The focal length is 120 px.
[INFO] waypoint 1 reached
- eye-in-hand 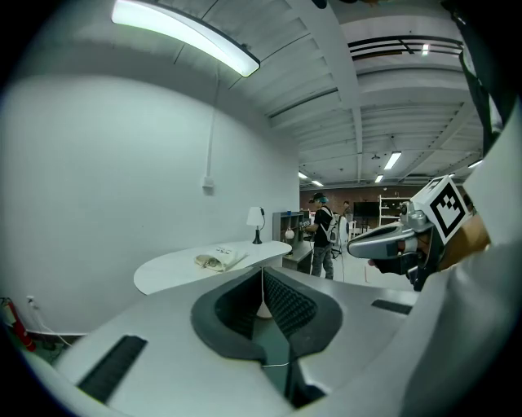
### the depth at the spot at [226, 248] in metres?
about 0.83 m

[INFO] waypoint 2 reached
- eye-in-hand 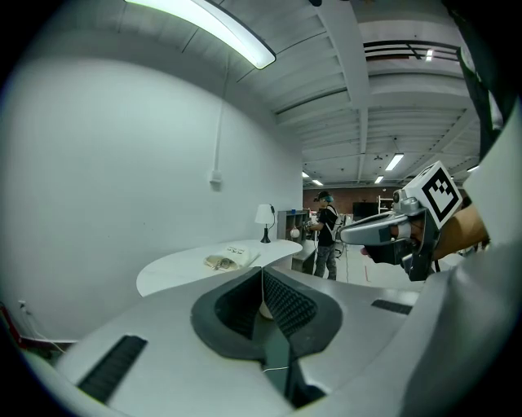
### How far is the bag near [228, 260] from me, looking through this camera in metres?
about 0.62 m

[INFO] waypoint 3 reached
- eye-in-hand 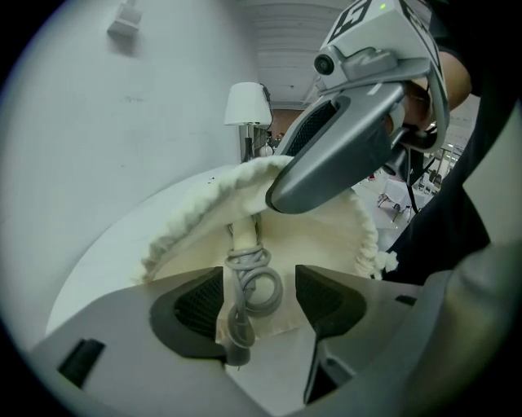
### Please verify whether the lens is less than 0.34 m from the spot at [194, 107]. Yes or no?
no

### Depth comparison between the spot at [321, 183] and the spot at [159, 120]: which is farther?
the spot at [159, 120]

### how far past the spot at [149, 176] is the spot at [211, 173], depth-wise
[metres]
about 0.18 m

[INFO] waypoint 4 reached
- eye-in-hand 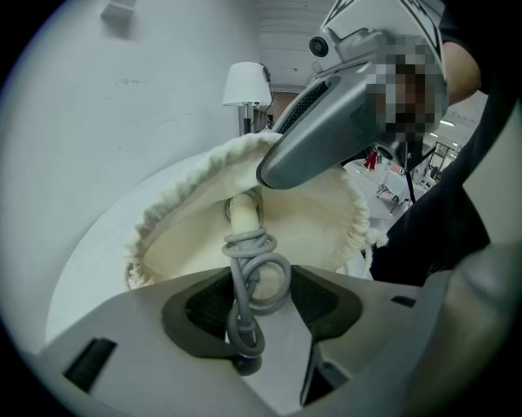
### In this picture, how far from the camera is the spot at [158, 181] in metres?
about 0.28 m

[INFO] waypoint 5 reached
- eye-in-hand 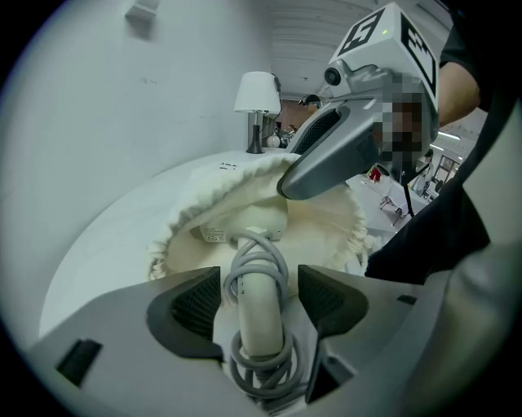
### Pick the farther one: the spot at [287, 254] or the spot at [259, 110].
the spot at [259, 110]

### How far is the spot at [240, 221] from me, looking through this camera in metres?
about 0.12 m

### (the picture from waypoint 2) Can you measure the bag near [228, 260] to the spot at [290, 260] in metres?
about 0.61 m

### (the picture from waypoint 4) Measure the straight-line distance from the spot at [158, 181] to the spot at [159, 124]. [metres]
about 0.22 m

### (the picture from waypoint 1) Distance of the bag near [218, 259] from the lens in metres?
about 0.64 m

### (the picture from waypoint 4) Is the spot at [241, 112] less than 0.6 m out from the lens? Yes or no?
no

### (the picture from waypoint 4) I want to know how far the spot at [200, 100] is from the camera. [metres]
about 0.46 m

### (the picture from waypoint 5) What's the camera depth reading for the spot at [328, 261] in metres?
about 0.13 m

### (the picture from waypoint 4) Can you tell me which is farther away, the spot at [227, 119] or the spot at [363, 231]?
the spot at [227, 119]

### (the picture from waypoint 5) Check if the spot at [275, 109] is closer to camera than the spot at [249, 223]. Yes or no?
no

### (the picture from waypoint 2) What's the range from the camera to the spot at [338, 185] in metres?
about 4.74 m

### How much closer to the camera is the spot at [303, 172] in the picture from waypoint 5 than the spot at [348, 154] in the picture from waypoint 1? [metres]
2.52 m

